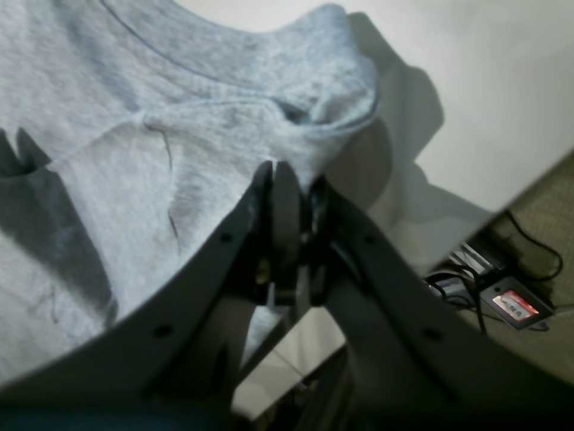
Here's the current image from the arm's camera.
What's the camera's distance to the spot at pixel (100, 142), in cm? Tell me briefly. 16.7 cm from the camera.
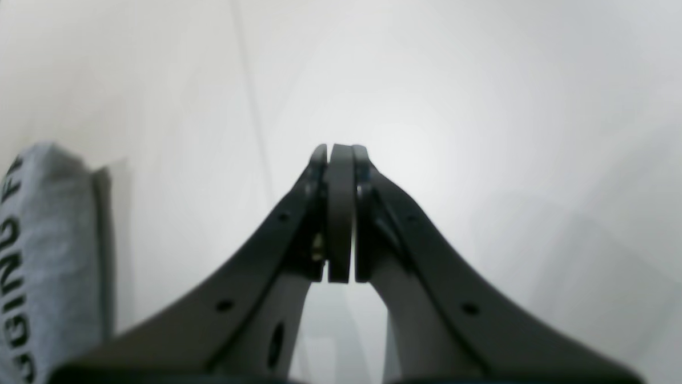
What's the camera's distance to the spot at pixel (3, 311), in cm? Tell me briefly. 21.5 cm from the camera.
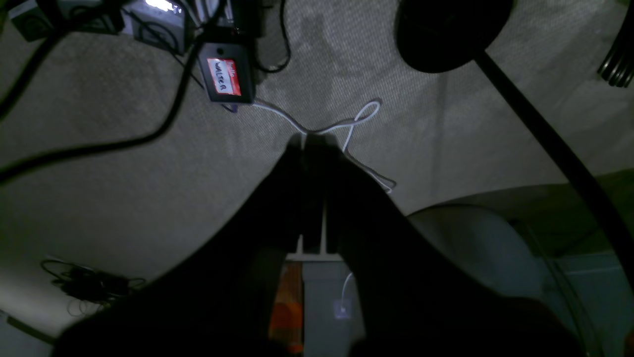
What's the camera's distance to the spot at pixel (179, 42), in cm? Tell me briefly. 52.0 cm from the camera.
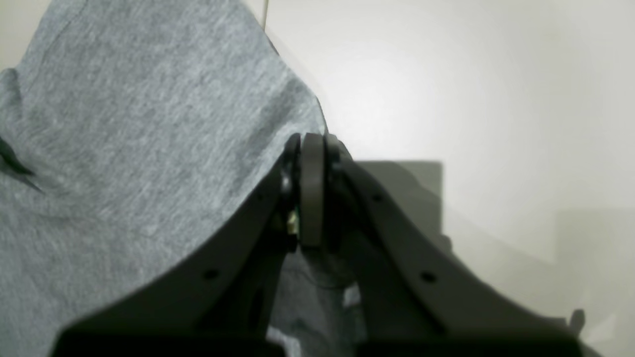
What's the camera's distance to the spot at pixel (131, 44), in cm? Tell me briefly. 12.3 cm from the camera.
